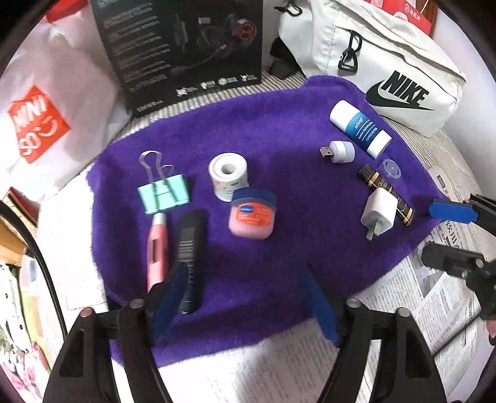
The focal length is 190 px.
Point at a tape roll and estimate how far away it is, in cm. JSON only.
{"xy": [228, 168], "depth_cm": 14.8}
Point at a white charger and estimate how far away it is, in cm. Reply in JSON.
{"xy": [378, 217], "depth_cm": 13.1}
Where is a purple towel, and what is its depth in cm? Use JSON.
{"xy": [254, 298], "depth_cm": 13.2}
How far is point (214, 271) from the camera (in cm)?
14.1
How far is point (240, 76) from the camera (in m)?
0.235
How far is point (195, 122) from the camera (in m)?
0.179
